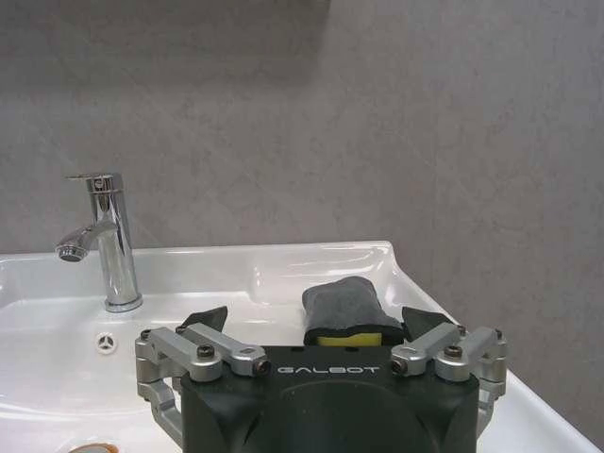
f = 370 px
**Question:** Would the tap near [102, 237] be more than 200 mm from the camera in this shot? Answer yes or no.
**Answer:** Yes

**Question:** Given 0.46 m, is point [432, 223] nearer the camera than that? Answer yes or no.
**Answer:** No

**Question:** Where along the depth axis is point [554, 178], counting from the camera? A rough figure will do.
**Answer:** 59 cm

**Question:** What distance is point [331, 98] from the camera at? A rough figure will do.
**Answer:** 55 cm

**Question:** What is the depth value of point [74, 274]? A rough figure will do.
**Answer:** 55 cm

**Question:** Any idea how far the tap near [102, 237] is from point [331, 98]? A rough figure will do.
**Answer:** 38 cm

